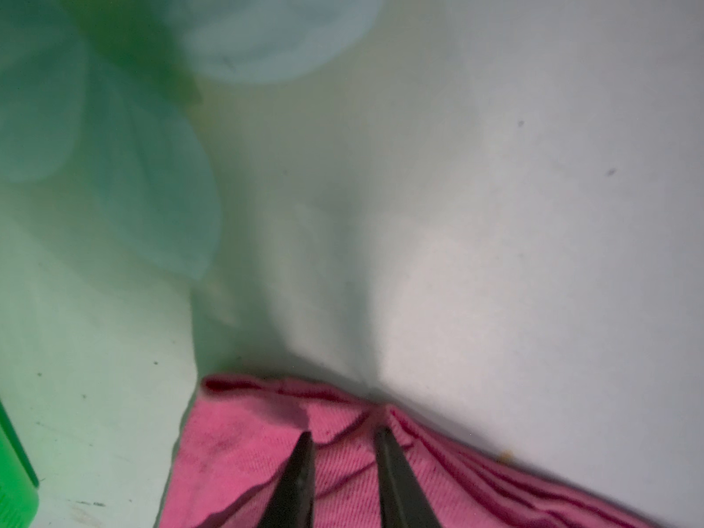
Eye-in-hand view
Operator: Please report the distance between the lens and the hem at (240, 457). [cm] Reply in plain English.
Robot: From the lens, the hem at (240, 457) is about 11.1 cm away.
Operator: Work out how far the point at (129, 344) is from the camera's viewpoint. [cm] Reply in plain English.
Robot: Measured from the camera, the point at (129, 344) is 9.8 cm away.
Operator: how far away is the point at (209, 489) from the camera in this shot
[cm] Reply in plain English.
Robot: The point at (209, 489) is at a depth of 12.7 cm.
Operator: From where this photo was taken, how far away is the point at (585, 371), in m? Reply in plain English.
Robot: Measured from the camera, the point at (585, 371) is 0.085 m away.
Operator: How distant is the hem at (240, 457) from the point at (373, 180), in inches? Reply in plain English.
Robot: distance from the point at (373, 180) to the hem at (240, 457) is roughly 4.3 in
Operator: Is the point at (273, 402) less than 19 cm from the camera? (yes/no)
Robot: yes
